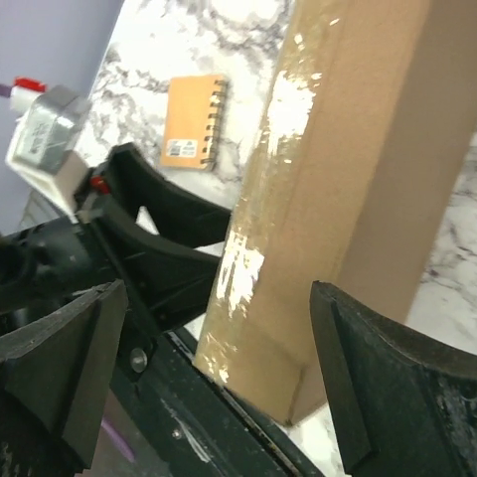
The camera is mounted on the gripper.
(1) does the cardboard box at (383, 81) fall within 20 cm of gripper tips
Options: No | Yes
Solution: Yes
